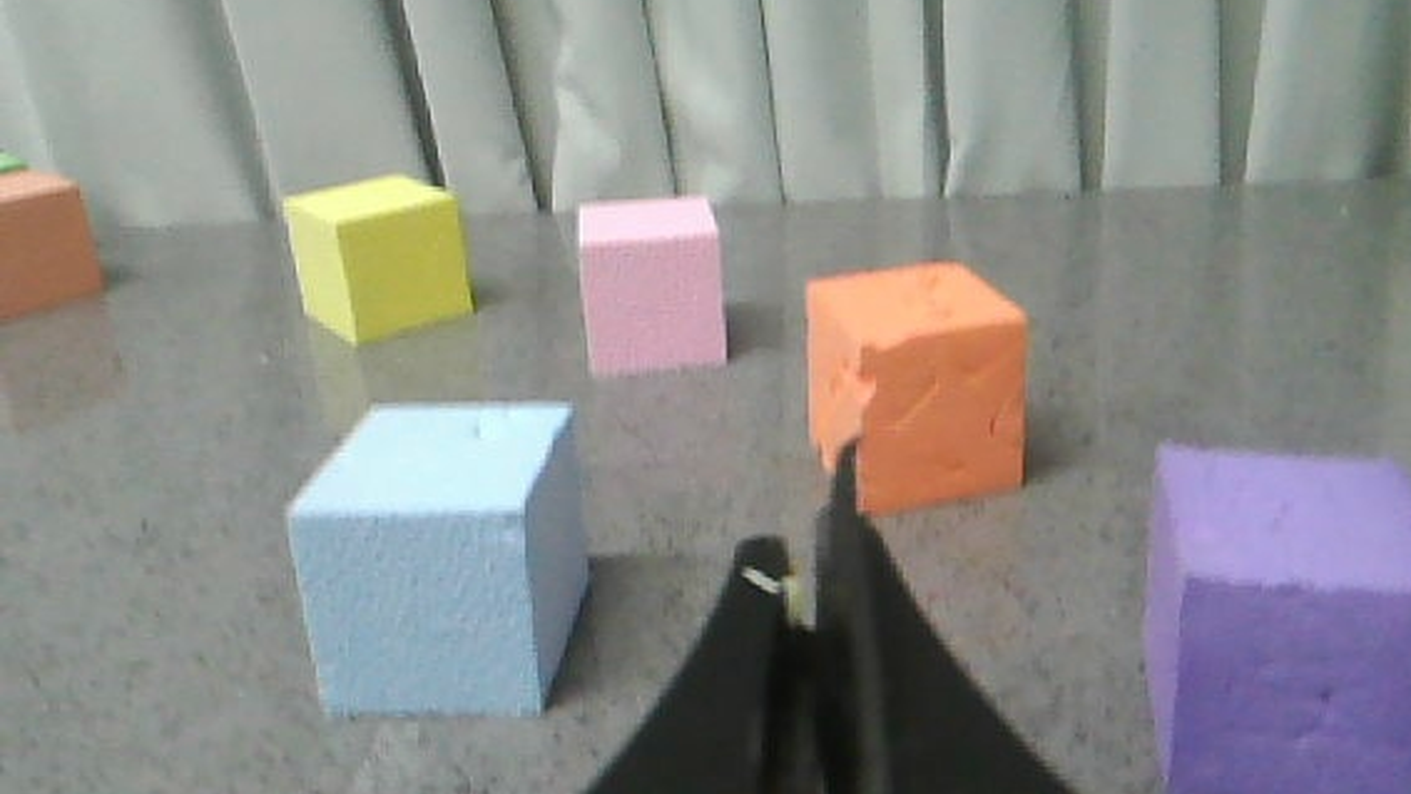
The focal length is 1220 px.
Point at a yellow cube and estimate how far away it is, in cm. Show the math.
Pixel: (379, 245)
Edges: (300, 275), (463, 241)
Apparent span = √((463 − 300)² + (275 − 241)²) = 167 px
Actual span ≈ 8.1 cm
Depth = focal length × actual span / apparent span = 1220 × 8.1 / 167 = 59.2 cm
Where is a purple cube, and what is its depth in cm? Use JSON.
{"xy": [1307, 591], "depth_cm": 26.0}
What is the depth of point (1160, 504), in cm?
30.4
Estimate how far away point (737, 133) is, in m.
0.768
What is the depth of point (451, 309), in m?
0.605
